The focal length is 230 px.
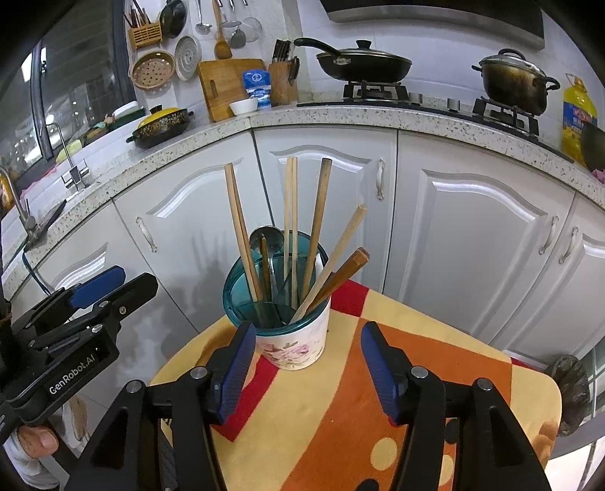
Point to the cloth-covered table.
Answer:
(416, 359)

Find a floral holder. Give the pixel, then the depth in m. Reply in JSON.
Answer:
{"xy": [291, 340], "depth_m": 0.220}

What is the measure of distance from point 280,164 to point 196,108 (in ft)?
1.79

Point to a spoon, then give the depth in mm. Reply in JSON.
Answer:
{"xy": [270, 241], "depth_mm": 271}

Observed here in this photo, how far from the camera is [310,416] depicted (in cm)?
24.2

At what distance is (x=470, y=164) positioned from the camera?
35.6cm

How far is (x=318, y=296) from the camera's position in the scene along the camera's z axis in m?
0.19

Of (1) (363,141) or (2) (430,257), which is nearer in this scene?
(1) (363,141)

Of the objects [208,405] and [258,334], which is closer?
[208,405]

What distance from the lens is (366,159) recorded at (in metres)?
0.51

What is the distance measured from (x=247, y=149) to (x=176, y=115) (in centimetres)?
35.7

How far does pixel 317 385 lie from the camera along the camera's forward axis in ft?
0.90

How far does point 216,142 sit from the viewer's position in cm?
55.2

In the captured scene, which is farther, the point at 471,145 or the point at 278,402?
the point at 471,145

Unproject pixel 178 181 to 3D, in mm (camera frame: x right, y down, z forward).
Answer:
(-327, -225, 508)

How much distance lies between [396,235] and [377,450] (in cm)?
52.8

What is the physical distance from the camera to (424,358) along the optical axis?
27.2 cm

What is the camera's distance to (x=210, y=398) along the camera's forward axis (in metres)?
0.07

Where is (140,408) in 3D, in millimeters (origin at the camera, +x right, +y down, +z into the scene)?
(-55, 47, 52)

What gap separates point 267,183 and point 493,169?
681mm
